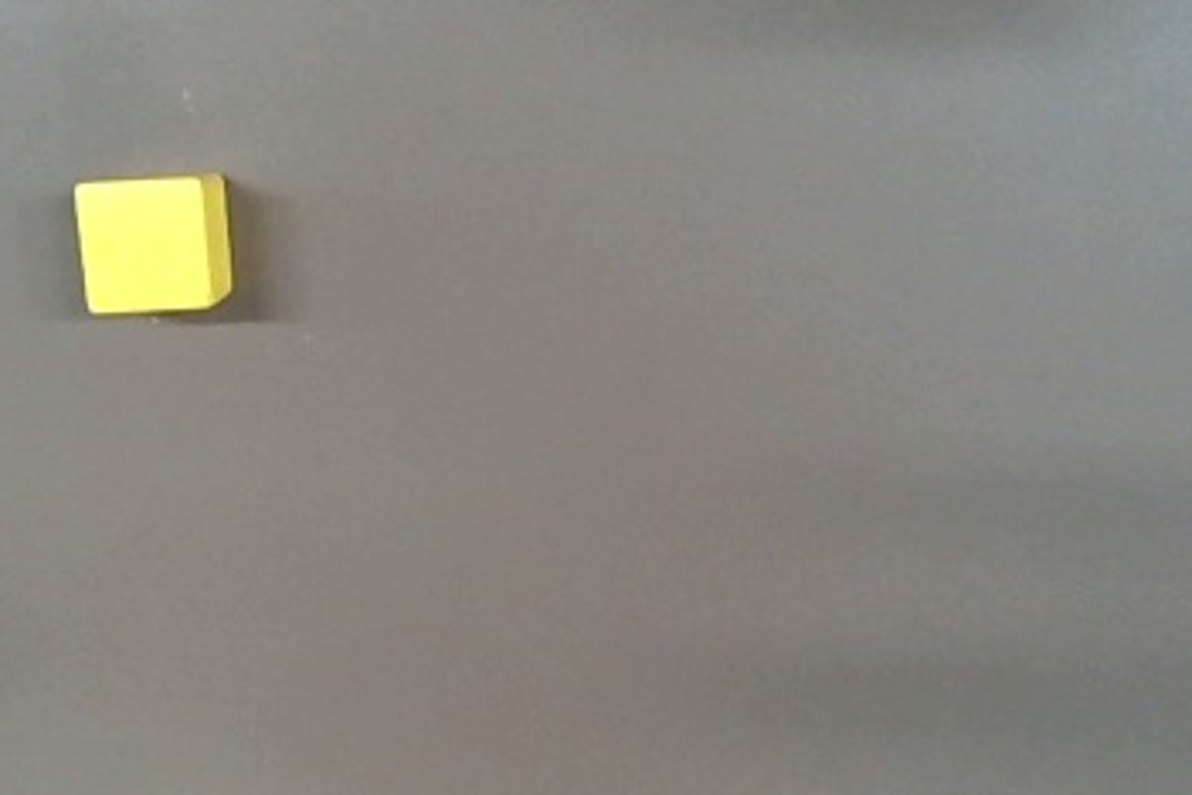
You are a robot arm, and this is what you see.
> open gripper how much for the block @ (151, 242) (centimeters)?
Looks like 5.9 cm.
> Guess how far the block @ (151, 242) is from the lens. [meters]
Somewhere near 0.504 m.
